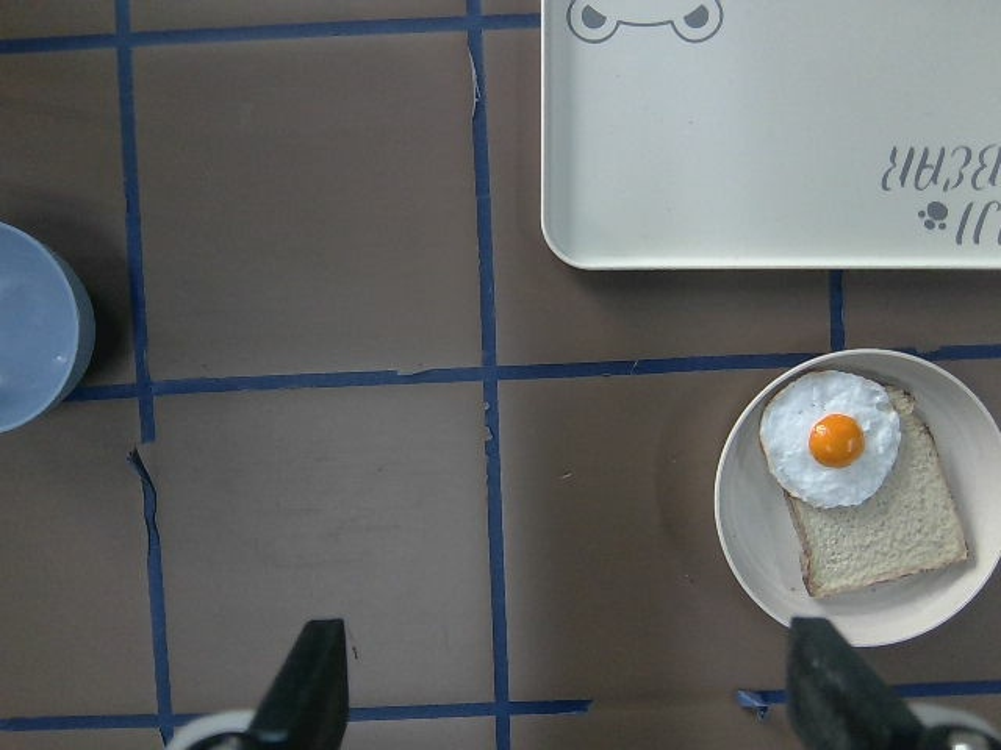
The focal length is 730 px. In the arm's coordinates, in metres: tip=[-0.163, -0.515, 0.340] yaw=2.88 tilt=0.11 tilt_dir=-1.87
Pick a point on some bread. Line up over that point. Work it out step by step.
Bread: at (904, 532)
Spot straight below the gripper: (525, 459)
Offset right in the image ≈ 0.253 m
Offset up in the image ≈ -0.050 m
Image right, in the arm's axes = (cos(yaw), sin(yaw)) = (cos(2.88), sin(2.88)) = (-0.966, 0.259)
Image up, in the arm's axes = (-sin(yaw), cos(yaw)) = (-0.259, -0.966)
Move = offset right × image right + offset up × image up = 0.253 × (-0.966, 0.259) + (-0.050) × (-0.259, -0.966) = (-0.231, 0.114) m
New position = tip + move = (-0.163, -0.515) + (-0.231, 0.114) = (-0.394, -0.401) m
Length of the move = √((-0.231)² + 0.114²) = 0.258 m
Lined up to begin with (within 0.02 m)? 0.258 ≥ 0.02, so no
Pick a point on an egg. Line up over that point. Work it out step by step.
Egg: at (829, 433)
Spot straight below the gripper: (525, 459)
Offset right in the image ≈ 0.195 m
Offset up in the image ≈ 0.018 m
Image right, in the arm's axes = (cos(yaw), sin(yaw)) = (cos(2.88), sin(2.88)) = (-0.966, 0.259)
Image up, in the arm's axes = (-sin(yaw), cos(yaw)) = (-0.259, -0.966)
Move = offset right × image right + offset up × image up = 0.195 × (-0.966, 0.259) + 0.018 × (-0.259, -0.966) = (-0.193, 0.033) m
New position = tip + move = (-0.163, -0.515) + (-0.193, 0.033) = (-0.356, -0.482) m
Length of the move = √((-0.193)² + 0.033²) = 0.196 m
Lined up to begin with (within 0.02 m)? 0.196 ≥ 0.02, so no
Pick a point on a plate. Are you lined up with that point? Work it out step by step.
Plate: at (887, 613)
Spot straight below the gripper: (525, 459)
Offset right in the image ≈ 0.244 m
Offset up in the image ≈ -0.107 m
Image right, in the arm's axes = (cos(yaw), sin(yaw)) = (cos(2.88), sin(2.88)) = (-0.966, 0.259)
Image up, in the arm's axes = (-sin(yaw), cos(yaw)) = (-0.259, -0.966)
Move = offset right × image right + offset up × image up = 0.244 × (-0.966, 0.259) + (-0.107) × (-0.259, -0.966) = (-0.208, 0.167) m
New position = tip + move = (-0.163, -0.515) + (-0.208, 0.167) = (-0.371, -0.348) m
Length of the move = √((-0.208)² + 0.167²) = 0.267 m
Lined up (within 0.02 m)? 0.267 ≥ 0.02, so no
